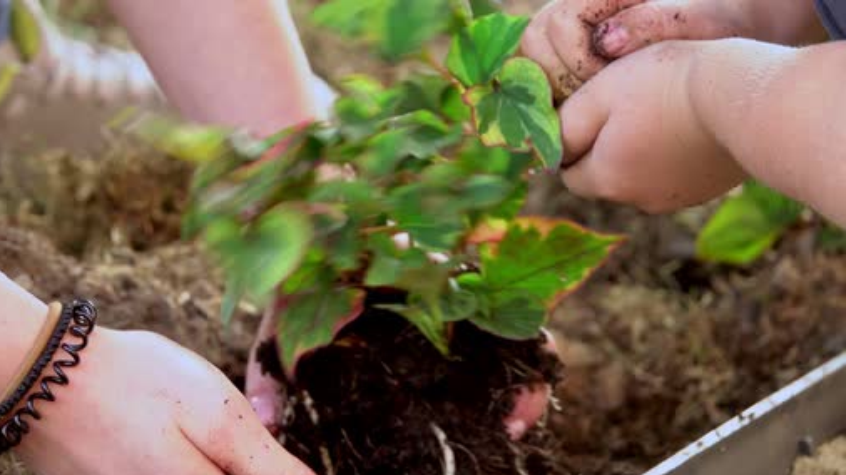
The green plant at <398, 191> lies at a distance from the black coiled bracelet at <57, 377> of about 135 mm.
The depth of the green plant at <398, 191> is 665 mm.
